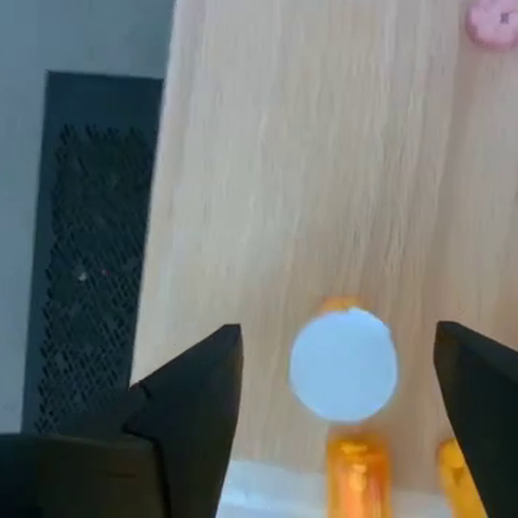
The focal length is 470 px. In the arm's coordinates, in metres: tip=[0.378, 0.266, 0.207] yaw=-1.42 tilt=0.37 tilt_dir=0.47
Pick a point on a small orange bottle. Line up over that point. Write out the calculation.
Small orange bottle: pixel (344, 364)
Going straight down, the gripper lands at: (338, 343)
Gap right in the image ≈ 0.001 m
Gap up in the image ≈ -0.005 m
Image right, in the arm's axes = (cos(yaw), sin(yaw)) = (cos(-1.42), sin(-1.42)) = (0.150, -0.989)
Image up, in the arm's axes = (-sin(yaw), cos(yaw)) = (0.989, 0.150)
Move = gap right · image right + gap up · image up = 0.001 · (0.150, -0.989) + (-0.005) · (0.989, 0.150) = (-0.005, -0.002) m
Target = tip + move = (0.378, 0.266) + (-0.005, -0.002) = (0.373, 0.264) m
Length of the move = √((-0.005)² + (-0.002)²) = 0.005 m
Already lined up (within 0.02 m)? 0.005 < 0.02, so yes
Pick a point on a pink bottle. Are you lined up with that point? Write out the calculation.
Pink bottle: pixel (500, 22)
Going straight down, the gripper lands at: (338, 343)
Gap right in the image ≈ 0.054 m
Gap up in the image ≈ 0.102 m
Image right, in the arm's axes = (cos(yaw), sin(yaw)) = (cos(-1.42), sin(-1.42)) = (0.150, -0.989)
Image up, in the arm's axes = (-sin(yaw), cos(yaw)) = (0.989, 0.150)
Move = gap right · image right + gap up · image up = 0.054 · (0.150, -0.989) + 0.102 · (0.989, 0.150) = (0.109, -0.038) m
Target = tip + move = (0.378, 0.266) + (0.109, -0.038) = (0.487, 0.228) m
Length of the move = √(0.109² + (-0.038)²) = 0.115 m
Lined up (within 0.02 m)? 0.115 ≥ 0.02, so no
